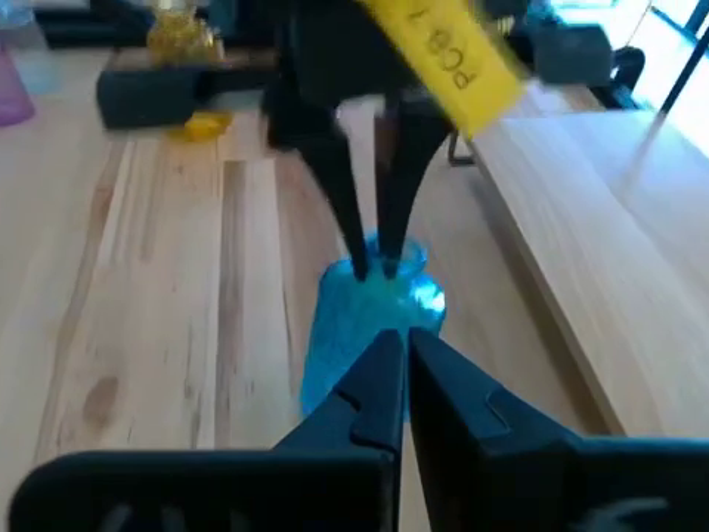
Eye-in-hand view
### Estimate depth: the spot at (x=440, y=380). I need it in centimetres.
Approx. 7.7 cm

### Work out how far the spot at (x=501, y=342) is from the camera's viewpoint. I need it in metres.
Approx. 0.320 m

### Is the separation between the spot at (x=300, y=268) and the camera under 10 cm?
Nope

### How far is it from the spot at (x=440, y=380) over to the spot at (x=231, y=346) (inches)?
Approx. 9.9 in

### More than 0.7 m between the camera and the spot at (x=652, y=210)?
Nope

